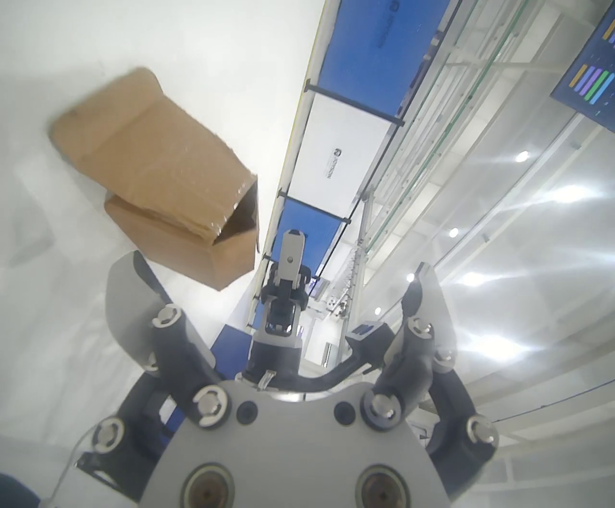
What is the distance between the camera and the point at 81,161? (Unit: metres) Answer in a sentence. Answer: The camera is 0.116 metres from the point at 81,161.
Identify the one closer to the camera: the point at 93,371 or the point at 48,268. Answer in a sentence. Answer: That's the point at 48,268.
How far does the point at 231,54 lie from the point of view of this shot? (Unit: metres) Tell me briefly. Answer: About 0.209 metres.
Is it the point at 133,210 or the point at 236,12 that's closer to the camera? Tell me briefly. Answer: The point at 133,210, I think.
